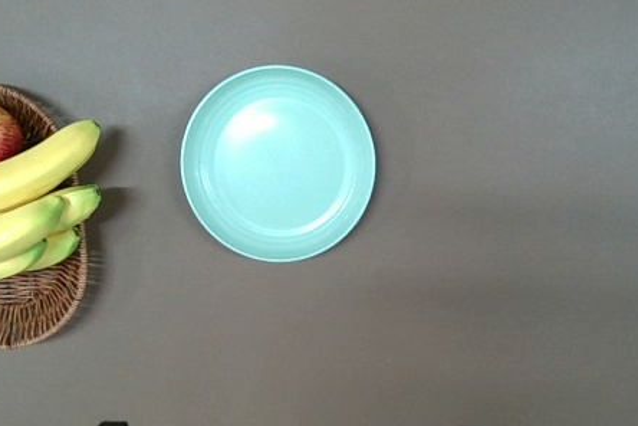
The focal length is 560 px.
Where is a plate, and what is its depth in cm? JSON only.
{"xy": [278, 151], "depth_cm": 58.2}
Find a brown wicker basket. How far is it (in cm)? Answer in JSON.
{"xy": [19, 310], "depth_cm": 61.0}
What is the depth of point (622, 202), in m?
0.601
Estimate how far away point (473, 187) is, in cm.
59.6
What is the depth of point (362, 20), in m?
0.561
